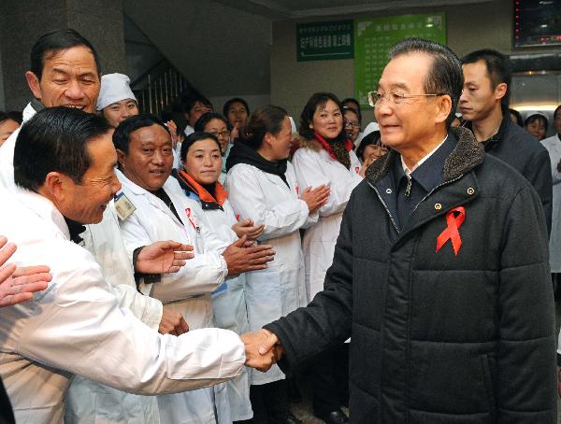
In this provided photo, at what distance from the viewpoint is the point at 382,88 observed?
1.62 m

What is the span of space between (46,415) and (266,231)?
1809mm

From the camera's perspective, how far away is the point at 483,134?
2.64 metres

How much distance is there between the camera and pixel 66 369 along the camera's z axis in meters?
1.42

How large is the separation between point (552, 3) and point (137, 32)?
16.9ft

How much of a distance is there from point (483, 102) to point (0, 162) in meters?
1.92

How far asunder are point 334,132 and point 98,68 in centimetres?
187

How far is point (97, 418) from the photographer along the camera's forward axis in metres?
1.79

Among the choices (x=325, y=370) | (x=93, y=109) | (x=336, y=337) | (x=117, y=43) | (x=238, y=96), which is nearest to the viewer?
(x=336, y=337)

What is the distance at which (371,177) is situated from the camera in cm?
170

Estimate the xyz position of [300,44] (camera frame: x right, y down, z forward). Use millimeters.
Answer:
(272, -2270, 8086)

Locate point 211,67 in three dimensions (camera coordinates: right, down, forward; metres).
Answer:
(-1.00, -2.11, 8.73)

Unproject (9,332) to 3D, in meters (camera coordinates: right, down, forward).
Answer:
(-0.62, 0.28, 1.37)

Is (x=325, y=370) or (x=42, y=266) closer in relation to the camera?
(x=42, y=266)

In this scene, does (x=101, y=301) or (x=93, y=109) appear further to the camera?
(x=93, y=109)

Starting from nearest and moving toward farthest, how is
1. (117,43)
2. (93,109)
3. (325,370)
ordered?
(93,109), (325,370), (117,43)

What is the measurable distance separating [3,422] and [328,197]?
2.57 m

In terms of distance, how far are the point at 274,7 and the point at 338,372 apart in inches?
206

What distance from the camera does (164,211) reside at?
8.04 feet

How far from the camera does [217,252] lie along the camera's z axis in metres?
2.51

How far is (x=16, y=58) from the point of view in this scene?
442 centimetres

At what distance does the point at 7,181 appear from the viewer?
163 centimetres

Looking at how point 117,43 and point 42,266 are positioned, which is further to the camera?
point 117,43
